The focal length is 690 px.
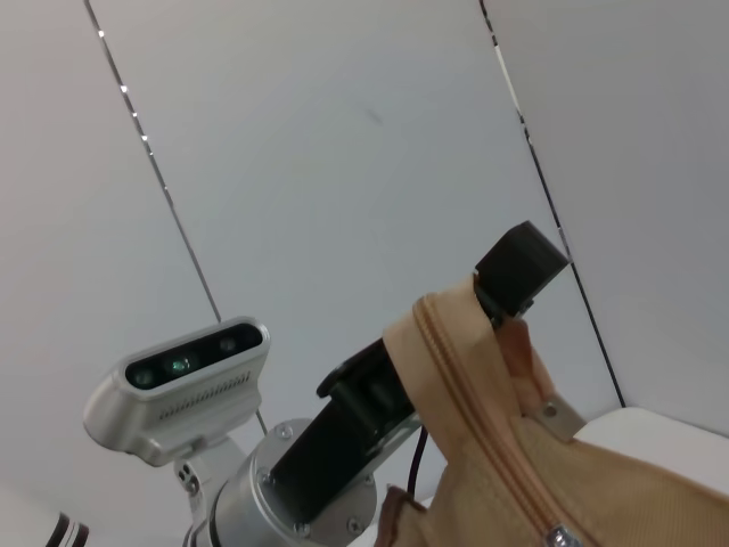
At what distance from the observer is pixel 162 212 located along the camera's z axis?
720mm

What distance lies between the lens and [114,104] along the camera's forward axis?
27.76 inches

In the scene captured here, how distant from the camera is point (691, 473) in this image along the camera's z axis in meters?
0.66

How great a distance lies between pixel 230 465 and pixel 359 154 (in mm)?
533

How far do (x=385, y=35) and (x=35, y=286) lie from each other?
45.3 centimetres

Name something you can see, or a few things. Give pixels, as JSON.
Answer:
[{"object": "long tan zipper", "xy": [484, 429]}]

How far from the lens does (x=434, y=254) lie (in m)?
0.79

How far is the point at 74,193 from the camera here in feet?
2.29

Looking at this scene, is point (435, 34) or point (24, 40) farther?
point (435, 34)

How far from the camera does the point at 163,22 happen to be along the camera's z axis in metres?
0.71

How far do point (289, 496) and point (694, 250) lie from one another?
541mm

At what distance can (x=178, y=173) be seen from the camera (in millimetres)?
722

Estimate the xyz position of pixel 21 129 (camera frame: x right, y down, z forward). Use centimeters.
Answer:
(-34.6, -14.4, 68.6)

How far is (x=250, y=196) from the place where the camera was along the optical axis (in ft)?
2.43

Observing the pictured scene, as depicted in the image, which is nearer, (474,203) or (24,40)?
(24,40)

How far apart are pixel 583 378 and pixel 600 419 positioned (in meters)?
0.05

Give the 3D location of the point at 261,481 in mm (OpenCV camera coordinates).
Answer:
(-38, 71, 237)
